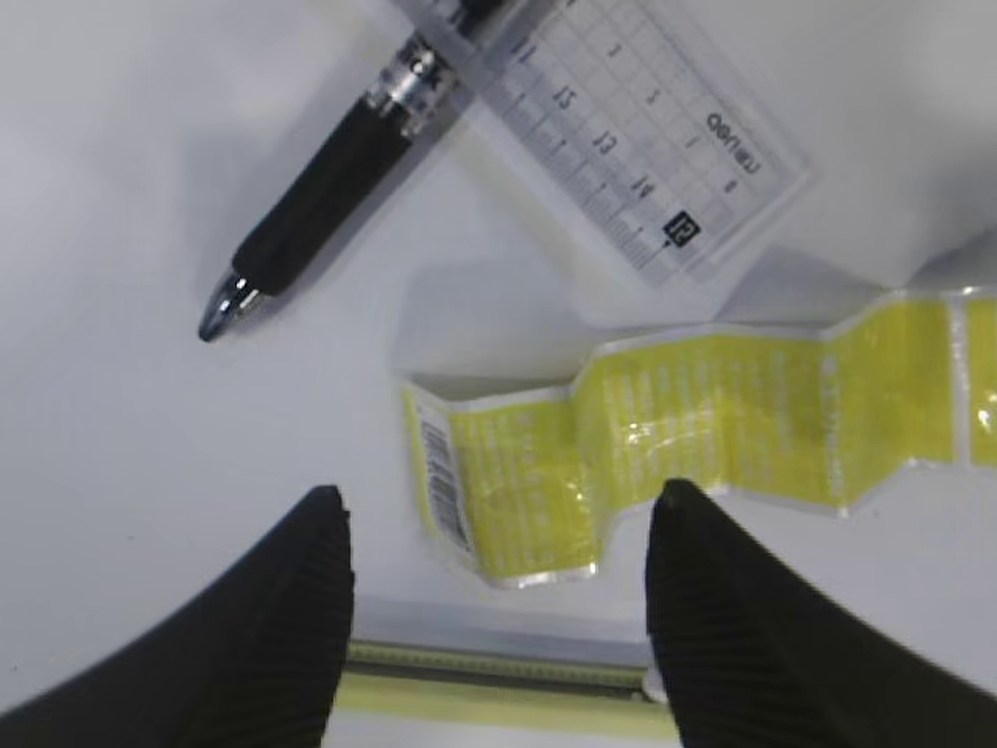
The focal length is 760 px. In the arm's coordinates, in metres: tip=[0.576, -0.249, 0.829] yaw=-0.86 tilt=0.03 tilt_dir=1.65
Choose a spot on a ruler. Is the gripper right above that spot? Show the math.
Ruler: at (617, 94)
Spot straight below the gripper: (494, 453)
Gap right in the image ≈ 0.020 m
Gap up in the image ≈ 0.060 m
Image right, in the arm's axes = (cos(yaw), sin(yaw)) = (cos(-0.86), sin(-0.86)) = (0.652, -0.758)
Image up, in the arm's axes = (-sin(yaw), cos(yaw)) = (0.758, 0.652)
Move = gap right × image right + gap up × image up = 0.020 × (0.652, -0.758) + 0.060 × (0.758, 0.652) = (0.059, 0.024) m
Goal = tip + move = (0.576, -0.249) + (0.059, 0.024) = (0.635, -0.225) m
Length of the move = √(0.059² + 0.024²) = 0.064 m
Lined up (within 0.02 m)? 0.064 ≥ 0.02, so no
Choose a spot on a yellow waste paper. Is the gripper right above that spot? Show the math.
Yellow waste paper: at (807, 416)
Spot straight below the gripper: (494, 453)
Gap right in the image ≈ 0.058 m
Gap up in the image ≈ 0.003 m
Image right, in the arm's axes = (cos(yaw), sin(yaw)) = (cos(-0.86), sin(-0.86)) = (0.652, -0.758)
Image up, in the arm's axes = (-sin(yaw), cos(yaw)) = (0.758, 0.652)
Move = gap right × image right + gap up × image up = 0.058 × (0.652, -0.758) + 0.003 × (0.758, 0.652) = (0.040, -0.042) m
Goal = tip + move = (0.576, -0.249) + (0.040, -0.042) = (0.616, -0.291) m
Length of the move = √(0.040² + (-0.042)²) = 0.058 m
Lined up (within 0.02 m)? 0.058 ≥ 0.02, so no
